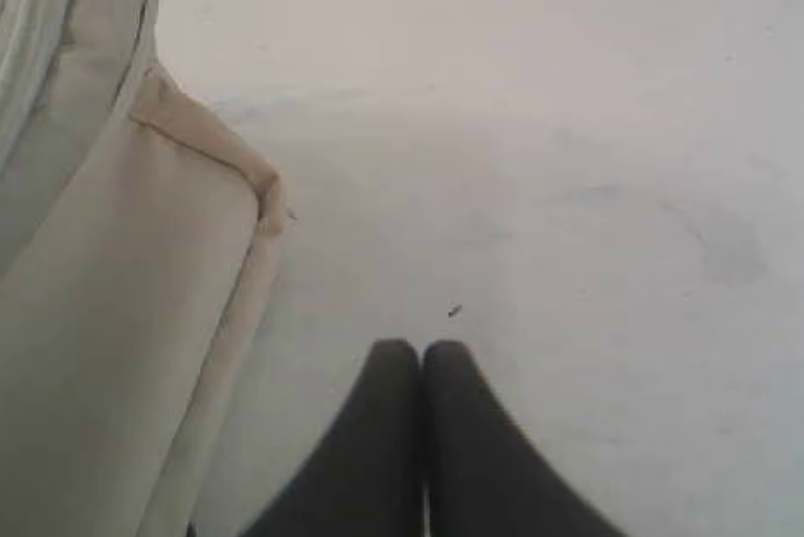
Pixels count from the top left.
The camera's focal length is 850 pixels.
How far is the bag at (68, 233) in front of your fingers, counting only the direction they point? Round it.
approximately 0.20 m
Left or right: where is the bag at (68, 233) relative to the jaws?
left
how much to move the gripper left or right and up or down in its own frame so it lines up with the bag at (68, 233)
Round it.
left: 0.13 m / down: 0.06 m
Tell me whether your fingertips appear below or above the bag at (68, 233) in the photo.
below
